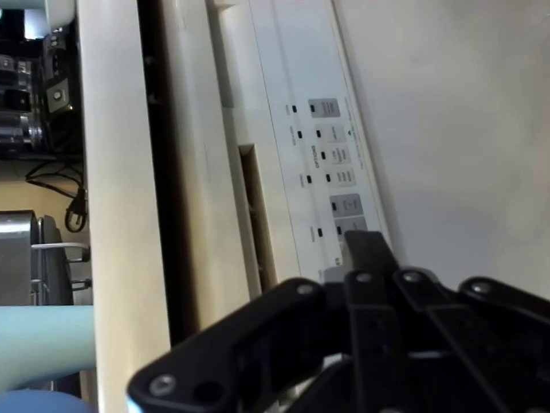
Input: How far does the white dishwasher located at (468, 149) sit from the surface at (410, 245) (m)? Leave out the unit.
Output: 0.136
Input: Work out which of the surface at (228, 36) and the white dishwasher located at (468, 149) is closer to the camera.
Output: surface at (228, 36)
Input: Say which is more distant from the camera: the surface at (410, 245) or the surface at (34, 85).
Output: surface at (34, 85)
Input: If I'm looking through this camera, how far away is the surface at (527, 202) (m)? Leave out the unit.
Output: 0.412
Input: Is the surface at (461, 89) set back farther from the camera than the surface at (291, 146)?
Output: Yes
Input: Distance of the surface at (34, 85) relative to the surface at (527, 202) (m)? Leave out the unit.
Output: 0.670
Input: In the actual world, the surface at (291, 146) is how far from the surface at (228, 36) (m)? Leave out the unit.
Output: 0.102
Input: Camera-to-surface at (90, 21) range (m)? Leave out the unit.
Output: 0.272
